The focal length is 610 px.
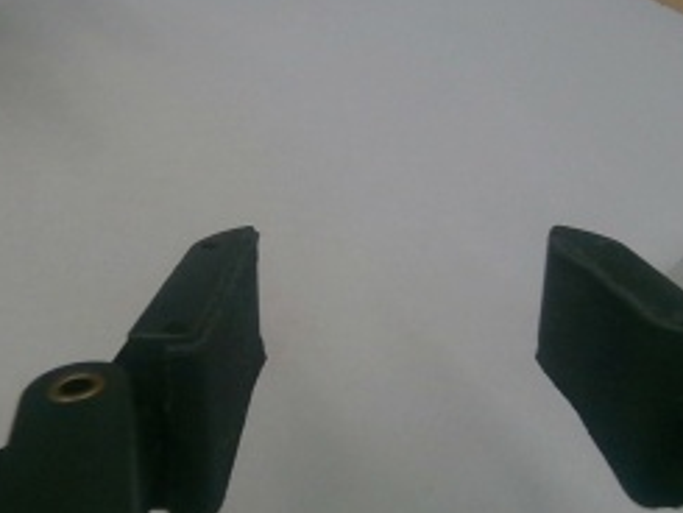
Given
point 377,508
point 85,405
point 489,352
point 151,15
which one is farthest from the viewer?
point 151,15

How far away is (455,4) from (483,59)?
7.3cm

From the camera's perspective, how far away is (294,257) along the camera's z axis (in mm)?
232

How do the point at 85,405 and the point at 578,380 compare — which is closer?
the point at 85,405

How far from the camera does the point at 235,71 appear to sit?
0.315 metres

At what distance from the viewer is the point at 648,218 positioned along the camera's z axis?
26.9 cm

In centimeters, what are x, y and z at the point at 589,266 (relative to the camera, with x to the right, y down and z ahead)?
(3.6, 0.1, 8.7)

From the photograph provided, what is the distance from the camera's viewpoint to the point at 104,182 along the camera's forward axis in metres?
0.248

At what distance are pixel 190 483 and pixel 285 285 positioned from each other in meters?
0.151

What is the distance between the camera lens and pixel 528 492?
0.180 metres

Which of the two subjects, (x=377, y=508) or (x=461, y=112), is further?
(x=461, y=112)

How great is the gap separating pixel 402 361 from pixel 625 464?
0.127m

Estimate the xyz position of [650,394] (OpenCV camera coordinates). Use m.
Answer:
(0.038, 0.017, 0.075)

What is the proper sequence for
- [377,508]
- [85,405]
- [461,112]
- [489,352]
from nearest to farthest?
[85,405], [377,508], [489,352], [461,112]

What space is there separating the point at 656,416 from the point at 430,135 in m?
0.234

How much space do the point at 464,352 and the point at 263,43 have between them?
0.217 meters

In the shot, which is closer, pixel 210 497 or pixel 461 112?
pixel 210 497

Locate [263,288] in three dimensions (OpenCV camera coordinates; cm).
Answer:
(-2.8, 1.1, 22.1)

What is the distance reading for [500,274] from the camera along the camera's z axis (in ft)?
0.778

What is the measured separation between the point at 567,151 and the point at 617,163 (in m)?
0.025

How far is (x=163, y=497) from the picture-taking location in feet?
0.233

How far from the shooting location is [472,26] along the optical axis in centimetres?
37.8

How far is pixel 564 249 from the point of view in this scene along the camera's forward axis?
0.305 feet
